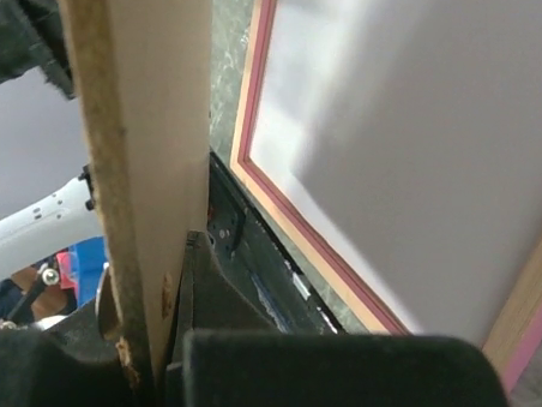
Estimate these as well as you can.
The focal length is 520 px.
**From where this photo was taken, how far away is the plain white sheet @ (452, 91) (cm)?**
32.7cm

